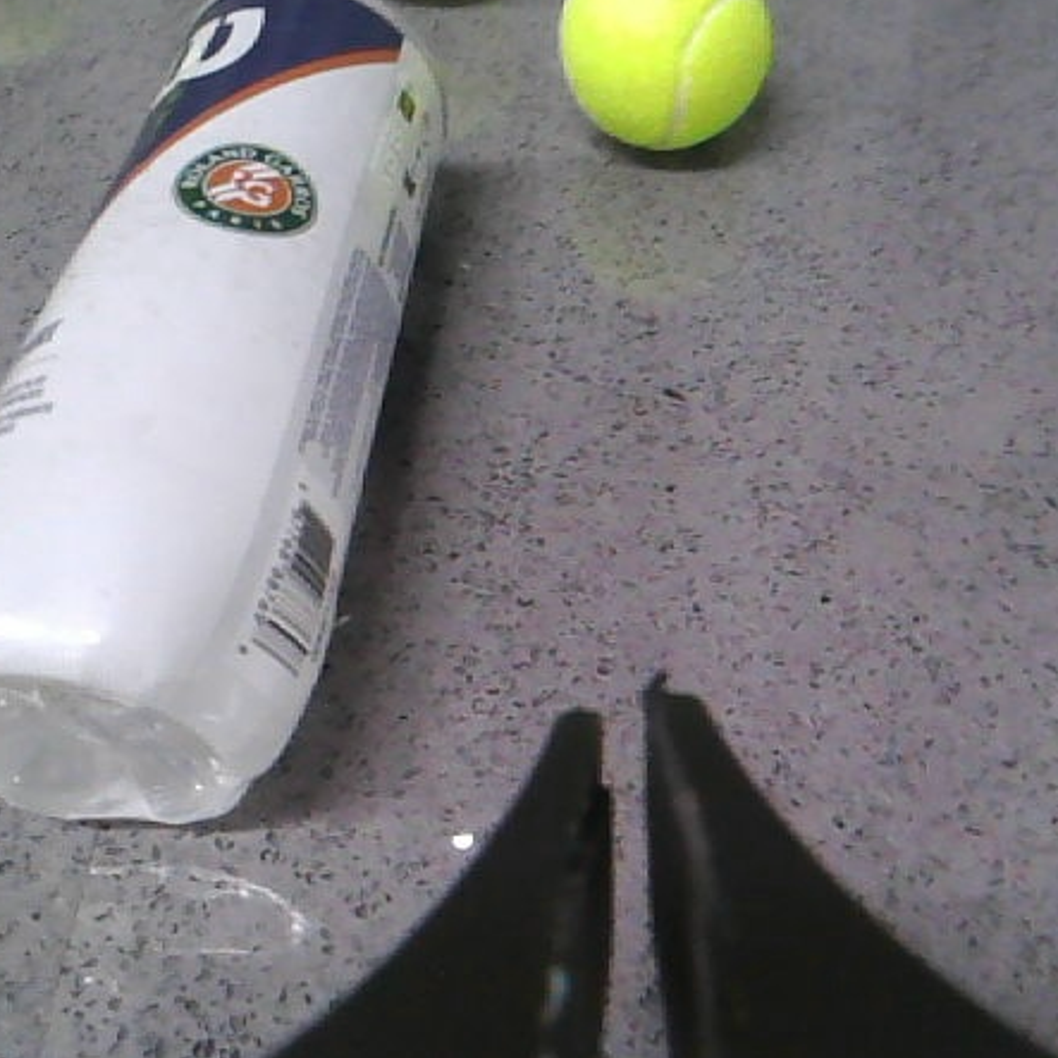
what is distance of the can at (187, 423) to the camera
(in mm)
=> ~215 mm.
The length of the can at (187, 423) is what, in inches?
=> ~8.2 in.
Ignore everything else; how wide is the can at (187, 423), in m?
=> ~0.071 m.
